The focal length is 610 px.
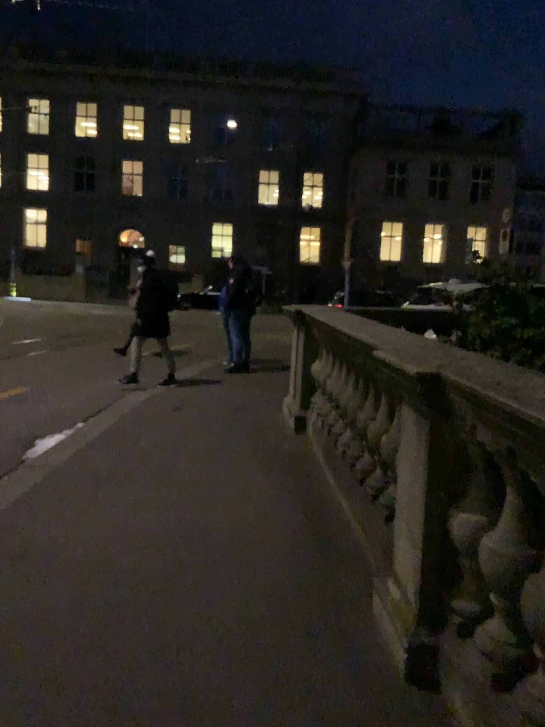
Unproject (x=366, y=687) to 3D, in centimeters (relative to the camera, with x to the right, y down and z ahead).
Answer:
(31, 108, 198)

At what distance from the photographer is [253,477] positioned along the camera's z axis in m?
4.02

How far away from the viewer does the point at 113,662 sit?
208 cm

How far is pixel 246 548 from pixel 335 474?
1.10 m

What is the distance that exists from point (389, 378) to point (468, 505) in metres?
0.70

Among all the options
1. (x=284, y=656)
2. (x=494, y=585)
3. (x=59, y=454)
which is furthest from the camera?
(x=59, y=454)

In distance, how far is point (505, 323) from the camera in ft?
12.5

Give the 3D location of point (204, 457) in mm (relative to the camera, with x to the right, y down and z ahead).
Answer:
(-485, 736, 4410)

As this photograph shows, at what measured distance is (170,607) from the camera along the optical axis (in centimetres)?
242

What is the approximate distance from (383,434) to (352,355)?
660 millimetres

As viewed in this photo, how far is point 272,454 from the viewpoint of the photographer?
4551 millimetres

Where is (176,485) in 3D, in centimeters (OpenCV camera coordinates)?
(-60, 81, 381)

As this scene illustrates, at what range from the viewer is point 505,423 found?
160 cm

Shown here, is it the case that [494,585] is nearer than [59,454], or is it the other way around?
[494,585]

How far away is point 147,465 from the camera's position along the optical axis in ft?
13.7

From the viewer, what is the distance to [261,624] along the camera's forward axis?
7.62 feet

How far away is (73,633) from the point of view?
224 centimetres

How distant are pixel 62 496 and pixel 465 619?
8.15 ft

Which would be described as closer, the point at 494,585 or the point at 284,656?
the point at 494,585

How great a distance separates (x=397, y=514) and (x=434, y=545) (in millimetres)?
175

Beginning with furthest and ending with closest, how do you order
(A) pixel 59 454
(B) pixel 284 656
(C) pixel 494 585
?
1. (A) pixel 59 454
2. (B) pixel 284 656
3. (C) pixel 494 585

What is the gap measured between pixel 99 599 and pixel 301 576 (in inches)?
34.0
